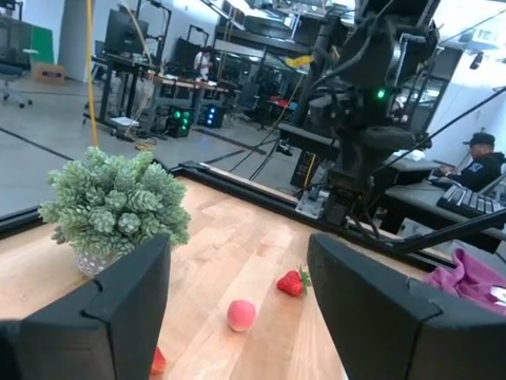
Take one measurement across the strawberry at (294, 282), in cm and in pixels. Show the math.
True size: about 3.7 cm
Edges: (285, 275), (306, 292)
Apparent size = sqrt((306 - 285)^2 + (292 - 275)^2) = 27 px
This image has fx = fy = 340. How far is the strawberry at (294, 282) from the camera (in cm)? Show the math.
Depth = focal length * true size / apparent size = 340 * 3.7 / 27 = 46.6 cm
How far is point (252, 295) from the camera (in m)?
0.429
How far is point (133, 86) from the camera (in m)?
3.750
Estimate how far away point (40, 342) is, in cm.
4.0
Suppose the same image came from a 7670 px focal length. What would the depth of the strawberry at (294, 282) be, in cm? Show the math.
Depth = focal length * true size / apparent size = 7670 * 3.7 / 27 = 1051.1 cm
